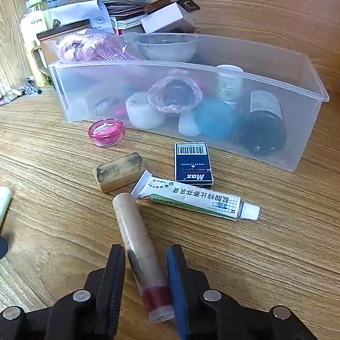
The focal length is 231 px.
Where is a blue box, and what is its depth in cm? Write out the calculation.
Location: (192, 165)
Opposite edges: (174, 165), (210, 165)
Span in pixels = 210 − 174 = 36 px
True span ≈ 2.8 cm
Depth = focal length × true span / span in pixels = 231 × 2.8 / 36 = 18.0 cm
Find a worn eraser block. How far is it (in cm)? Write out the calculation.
Location: (118, 170)
Opposite edges: (97, 181), (144, 164)
Span in pixels = √((144 − 97)² + (181 − 164)²) = 50 px
True span ≈ 3.8 cm
Depth = focal length × true span / span in pixels = 231 × 3.8 / 50 = 17.6 cm
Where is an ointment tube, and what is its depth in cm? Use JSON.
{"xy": [192, 198], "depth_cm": 14.4}
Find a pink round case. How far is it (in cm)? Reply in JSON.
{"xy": [106, 131], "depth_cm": 21.3}
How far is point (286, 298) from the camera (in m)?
0.10
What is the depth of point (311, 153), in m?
0.18
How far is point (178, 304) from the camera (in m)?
0.08
